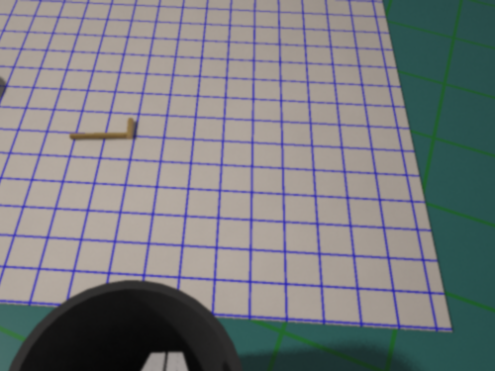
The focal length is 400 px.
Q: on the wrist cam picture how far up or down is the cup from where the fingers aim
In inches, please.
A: down: 1.5 in
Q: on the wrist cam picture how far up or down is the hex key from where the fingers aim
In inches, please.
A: up: 1.4 in
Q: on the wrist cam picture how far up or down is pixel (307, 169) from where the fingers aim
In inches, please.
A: up: 0.6 in
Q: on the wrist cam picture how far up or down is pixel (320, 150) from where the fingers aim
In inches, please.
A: up: 1.0 in
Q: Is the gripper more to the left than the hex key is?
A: no
